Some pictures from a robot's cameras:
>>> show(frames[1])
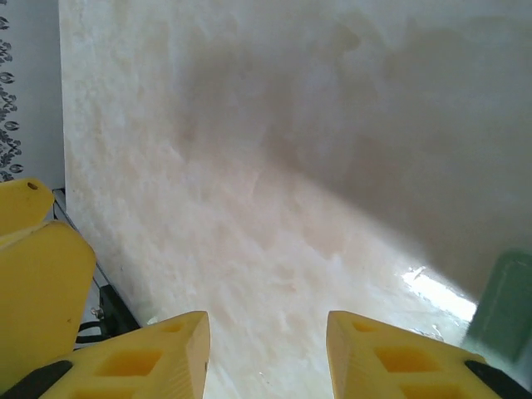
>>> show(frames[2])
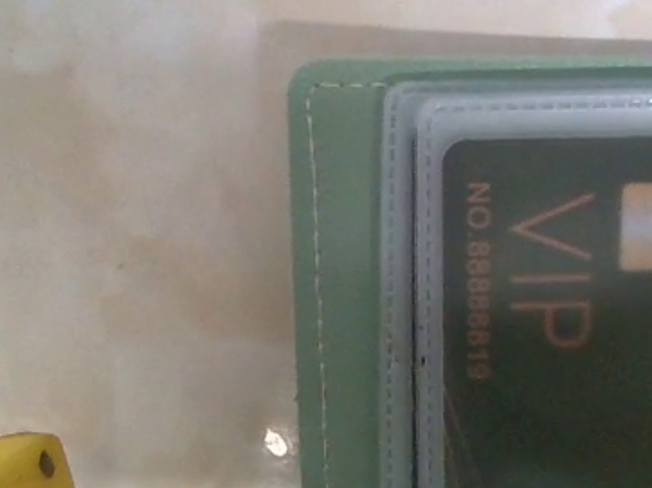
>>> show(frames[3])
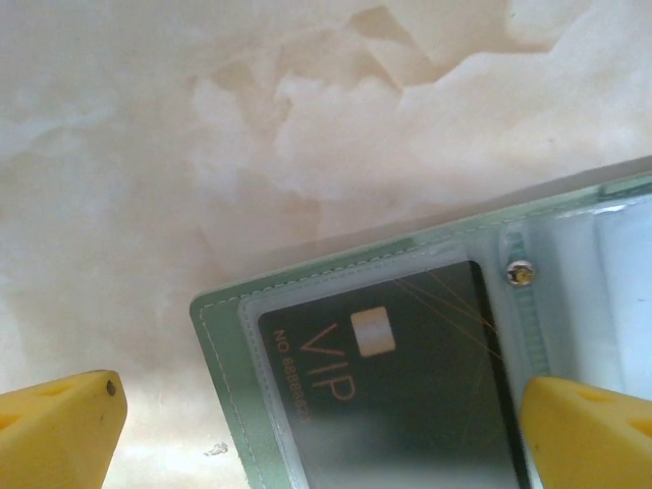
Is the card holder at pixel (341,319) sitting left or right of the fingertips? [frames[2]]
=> Left.
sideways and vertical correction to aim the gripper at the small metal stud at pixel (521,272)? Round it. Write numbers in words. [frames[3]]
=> Right two inches, up one inch.
